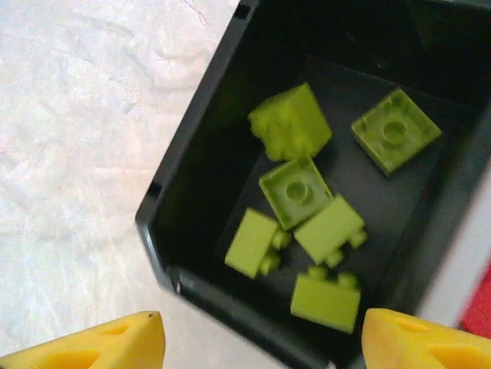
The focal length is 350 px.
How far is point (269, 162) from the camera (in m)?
0.220
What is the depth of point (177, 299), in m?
0.233
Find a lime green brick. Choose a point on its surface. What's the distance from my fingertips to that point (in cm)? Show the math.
Where the fingertips would meet: at (262, 328), depth ≈ 9.3 cm
Lime green brick: at (394, 131), depth ≈ 18.6 cm
Ahead = object depth − fingertip depth = 18.6 − 9.3 = 9.3 cm
Right of the fingertips ≈ 7.3 cm
Down from the fingertips ≈ -7.2 cm
Distance = √(ahead² + right² + down²) = √(9.3² + 7.3² + (-7.2)²) = 13.8 cm
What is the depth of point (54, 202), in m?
0.279
